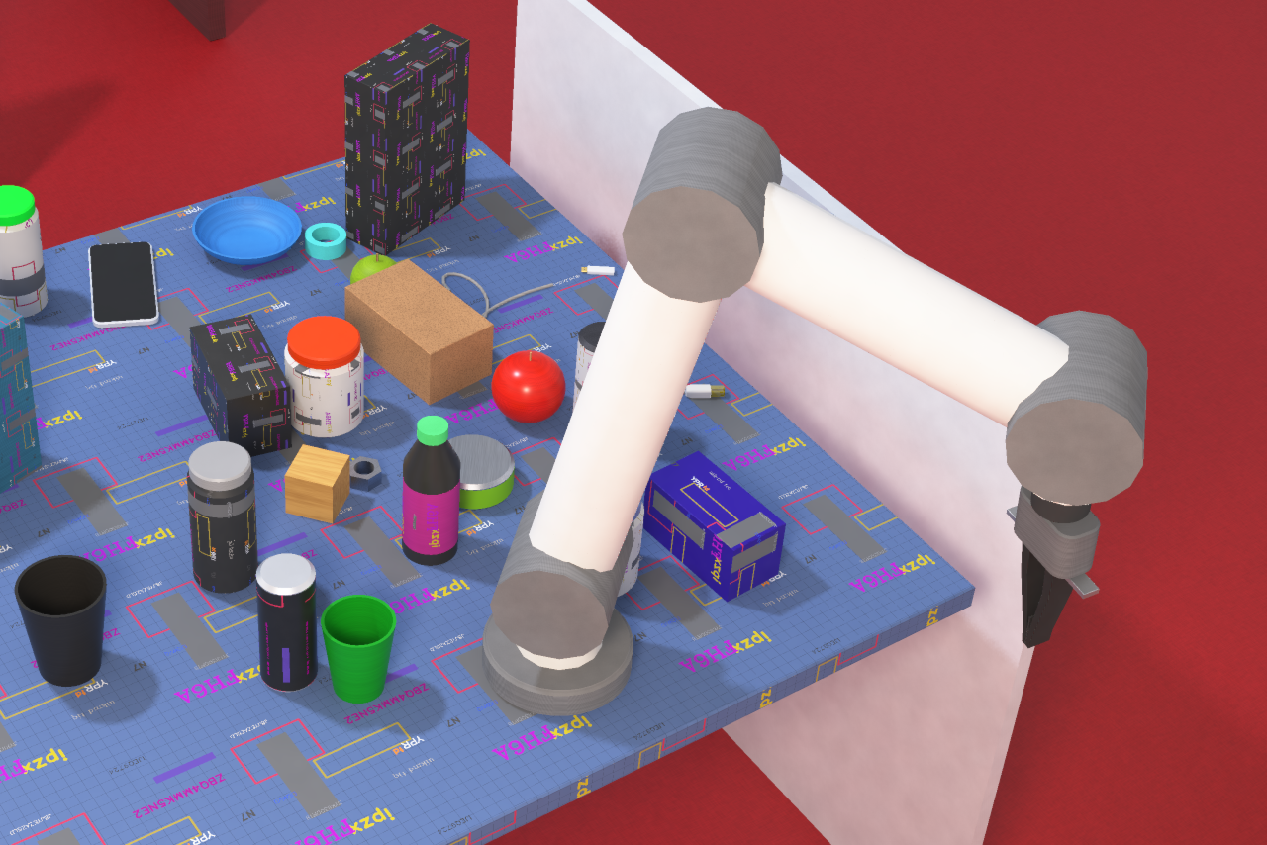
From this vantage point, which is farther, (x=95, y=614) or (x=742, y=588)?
(x=742, y=588)

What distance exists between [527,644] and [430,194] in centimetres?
76.9

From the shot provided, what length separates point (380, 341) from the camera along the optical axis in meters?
2.491

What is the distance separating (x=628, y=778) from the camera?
296.3cm

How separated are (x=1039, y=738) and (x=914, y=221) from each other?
46.83 inches

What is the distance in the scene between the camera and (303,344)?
2.359 metres

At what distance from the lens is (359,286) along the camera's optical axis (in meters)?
2.503

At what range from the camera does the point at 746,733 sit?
299.0 cm

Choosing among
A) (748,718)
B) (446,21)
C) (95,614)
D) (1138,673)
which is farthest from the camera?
(446,21)

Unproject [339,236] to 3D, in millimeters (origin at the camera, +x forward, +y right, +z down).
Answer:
(2657, -339, -214)

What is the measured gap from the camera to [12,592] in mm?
2209

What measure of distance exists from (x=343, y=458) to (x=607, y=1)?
2.330 m

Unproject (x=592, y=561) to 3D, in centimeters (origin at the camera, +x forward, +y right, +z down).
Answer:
(204.7, -3.6, 12.4)

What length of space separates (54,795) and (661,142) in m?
0.787

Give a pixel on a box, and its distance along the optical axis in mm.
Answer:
[406,138], 2597 mm

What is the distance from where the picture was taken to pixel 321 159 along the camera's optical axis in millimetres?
3984

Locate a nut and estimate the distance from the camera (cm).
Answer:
(367, 469), 237.3 cm

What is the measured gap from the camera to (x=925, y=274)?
1.822 meters
